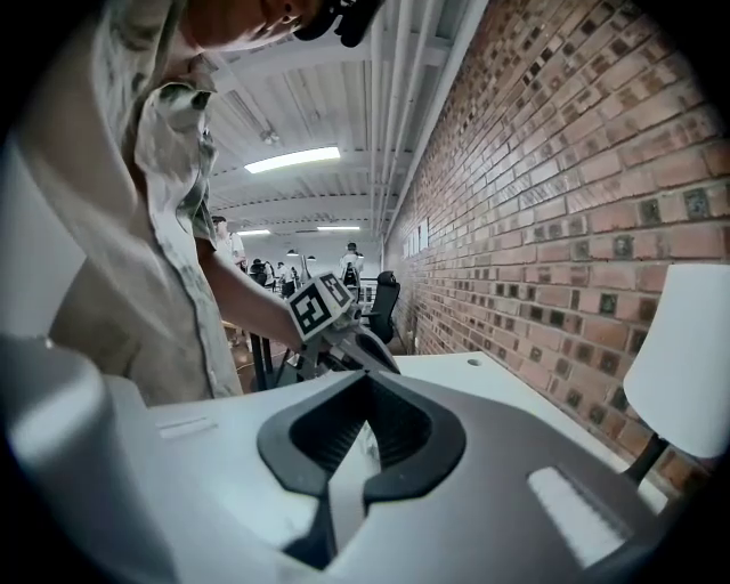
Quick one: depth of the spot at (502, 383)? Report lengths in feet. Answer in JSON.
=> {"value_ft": 1.4}
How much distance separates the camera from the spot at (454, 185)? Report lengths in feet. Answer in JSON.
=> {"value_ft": 3.0}
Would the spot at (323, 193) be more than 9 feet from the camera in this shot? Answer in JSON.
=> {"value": true}
